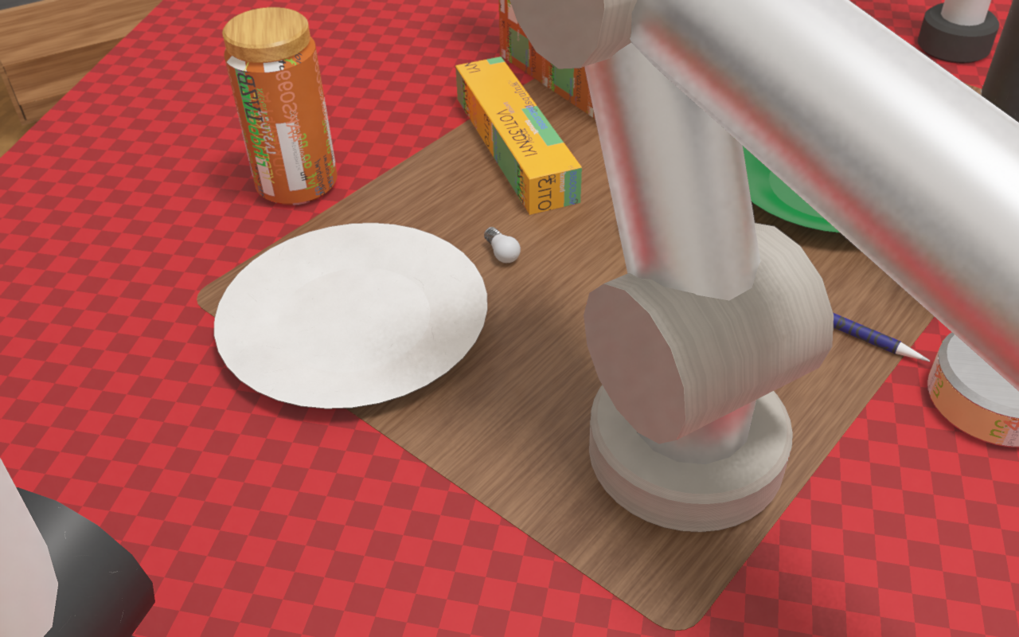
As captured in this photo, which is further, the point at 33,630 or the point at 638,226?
the point at 638,226

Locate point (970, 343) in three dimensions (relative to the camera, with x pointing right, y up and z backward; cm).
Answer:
(16.8, -0.9, -35.9)

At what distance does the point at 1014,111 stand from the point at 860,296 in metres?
0.173

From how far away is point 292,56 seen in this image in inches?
29.24

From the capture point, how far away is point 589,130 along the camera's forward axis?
900 mm

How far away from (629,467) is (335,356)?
23.1 centimetres

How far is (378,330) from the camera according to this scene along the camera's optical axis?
708mm

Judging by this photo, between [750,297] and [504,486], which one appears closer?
[750,297]

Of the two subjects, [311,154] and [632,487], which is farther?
[311,154]

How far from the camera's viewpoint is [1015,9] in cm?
59.1

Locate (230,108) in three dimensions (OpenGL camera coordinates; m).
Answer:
(-0.267, 0.200, -0.942)

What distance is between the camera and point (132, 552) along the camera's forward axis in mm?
581

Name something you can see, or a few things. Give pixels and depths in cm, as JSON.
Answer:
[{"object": "bulb", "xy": [502, 245], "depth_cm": 75.2}, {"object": "box", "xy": [518, 136], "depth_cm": 82.8}]

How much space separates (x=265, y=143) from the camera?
0.781 meters

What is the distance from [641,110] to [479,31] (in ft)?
2.013

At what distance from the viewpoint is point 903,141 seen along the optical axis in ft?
1.168

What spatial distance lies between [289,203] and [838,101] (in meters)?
0.542

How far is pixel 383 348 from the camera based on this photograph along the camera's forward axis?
69.4cm
